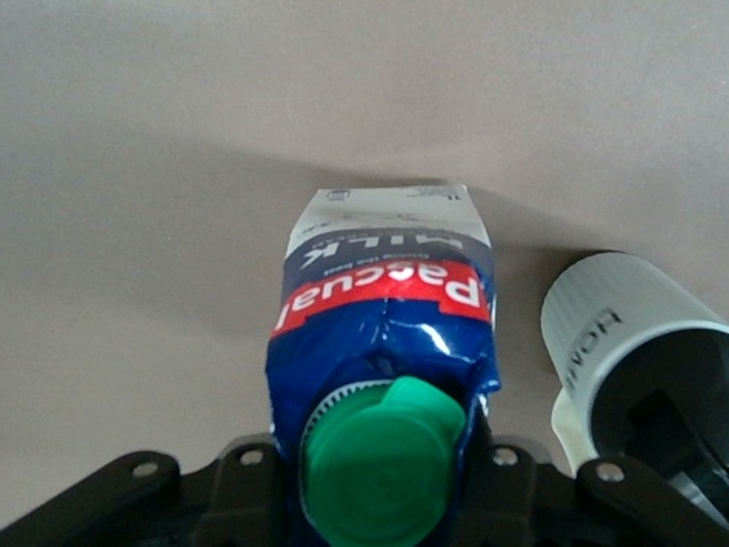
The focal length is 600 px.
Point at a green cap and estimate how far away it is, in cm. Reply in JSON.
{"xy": [377, 470], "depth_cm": 11.3}
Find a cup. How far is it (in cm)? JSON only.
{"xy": [628, 334], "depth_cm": 24.2}
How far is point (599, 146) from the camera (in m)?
0.311
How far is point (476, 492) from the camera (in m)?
0.101
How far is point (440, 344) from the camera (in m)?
0.123
